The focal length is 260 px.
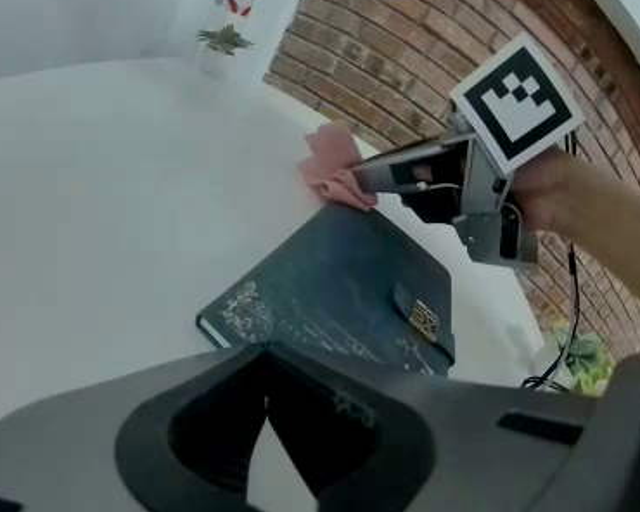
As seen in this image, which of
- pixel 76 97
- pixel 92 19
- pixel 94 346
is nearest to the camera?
pixel 94 346

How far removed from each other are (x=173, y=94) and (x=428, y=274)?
1.091 feet

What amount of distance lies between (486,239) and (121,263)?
241 mm

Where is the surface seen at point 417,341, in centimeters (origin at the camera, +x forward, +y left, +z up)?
(16.8, -6.3, -5.5)

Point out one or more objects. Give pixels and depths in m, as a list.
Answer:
- notebook [332, 298]: 0.152 m

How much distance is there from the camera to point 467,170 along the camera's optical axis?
0.170 metres

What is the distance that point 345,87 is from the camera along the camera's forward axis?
612 mm

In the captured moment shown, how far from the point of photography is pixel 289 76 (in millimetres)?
610

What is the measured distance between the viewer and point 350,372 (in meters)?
0.082

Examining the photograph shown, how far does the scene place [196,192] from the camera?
0.532 ft

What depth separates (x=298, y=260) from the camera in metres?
0.156

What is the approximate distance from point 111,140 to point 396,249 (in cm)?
25.1

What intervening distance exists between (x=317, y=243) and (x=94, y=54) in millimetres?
437

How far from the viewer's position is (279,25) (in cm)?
50.3

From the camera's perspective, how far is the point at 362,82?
59.9 cm

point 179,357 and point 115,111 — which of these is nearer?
point 179,357

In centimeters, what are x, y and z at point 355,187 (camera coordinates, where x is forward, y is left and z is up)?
(24.5, -3.5, 6.4)

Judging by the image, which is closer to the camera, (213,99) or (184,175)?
(184,175)
